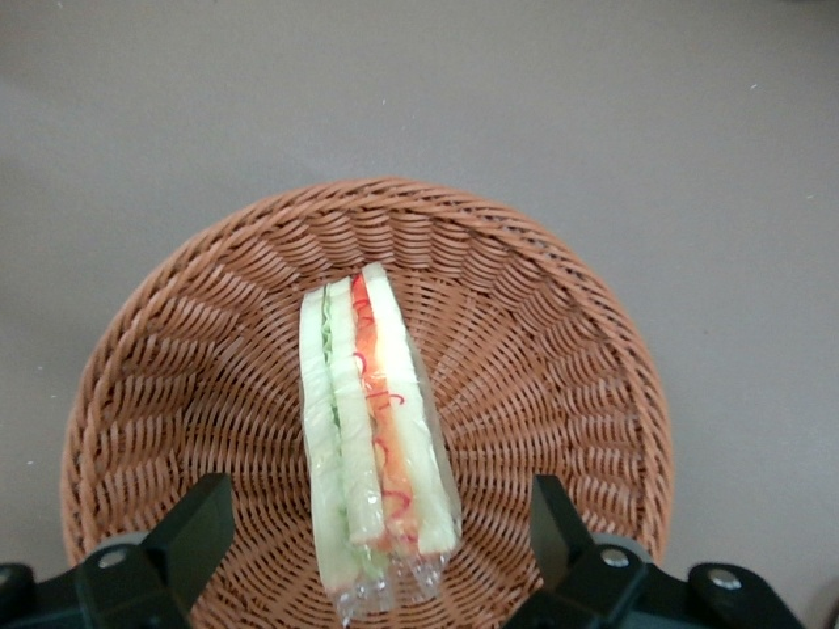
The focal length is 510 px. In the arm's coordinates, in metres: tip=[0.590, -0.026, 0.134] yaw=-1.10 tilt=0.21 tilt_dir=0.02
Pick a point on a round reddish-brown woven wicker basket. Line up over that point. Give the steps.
Round reddish-brown woven wicker basket: at (198, 341)
Going straight down, the gripper lands at: (383, 464)
Offset right in the picture ~ -0.095 m
Offset up in the picture ~ 0.046 m
Picture right, in the arm's axes = (cos(yaw), sin(yaw)) = (cos(-1.10), sin(-1.10)) = (0.454, -0.891)
Picture up, in the arm's axes = (-sin(yaw), cos(yaw)) = (0.891, 0.454)
Move = offset right * picture right + offset up * picture up = -0.095 * (0.454, -0.891) + 0.046 * (0.891, 0.454) = (-0.002, 0.106) m
Target = tip + move = (0.590, -0.026) + (-0.002, 0.106) = (0.588, 0.080) m
Distance to move = sqrt((-0.002)**2 + 0.106**2) = 0.106 m
Lined up before the move (within 0.02 m)? 0.106 >= 0.02, so no
